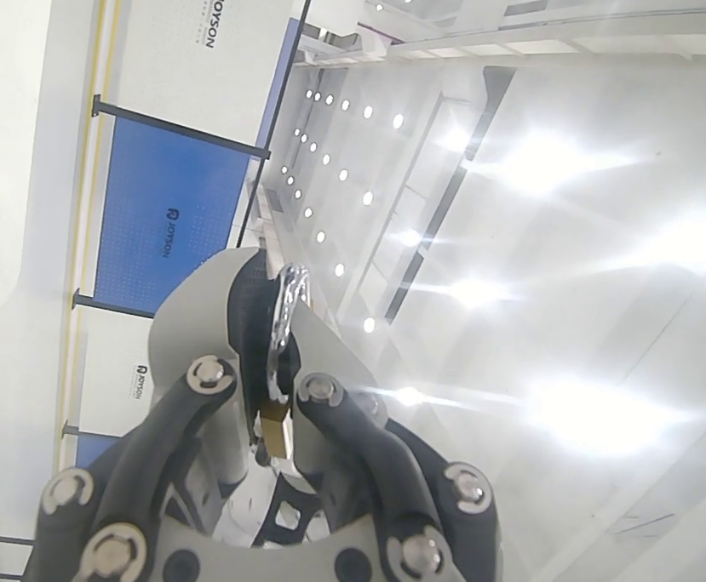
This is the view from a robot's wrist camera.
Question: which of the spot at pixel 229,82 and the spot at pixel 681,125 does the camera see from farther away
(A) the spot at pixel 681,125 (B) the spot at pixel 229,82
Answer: A

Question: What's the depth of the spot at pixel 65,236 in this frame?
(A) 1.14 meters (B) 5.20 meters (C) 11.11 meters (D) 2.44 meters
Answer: D

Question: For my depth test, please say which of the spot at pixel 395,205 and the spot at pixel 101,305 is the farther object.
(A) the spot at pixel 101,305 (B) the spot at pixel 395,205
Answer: B

